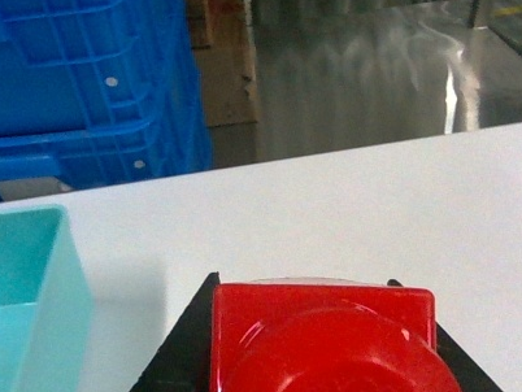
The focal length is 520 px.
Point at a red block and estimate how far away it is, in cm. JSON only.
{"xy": [330, 384], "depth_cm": 6.1}
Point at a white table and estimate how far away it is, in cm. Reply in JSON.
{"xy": [479, 229], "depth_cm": 46.4}
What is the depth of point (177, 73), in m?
0.715
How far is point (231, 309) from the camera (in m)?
0.074
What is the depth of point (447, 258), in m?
0.442
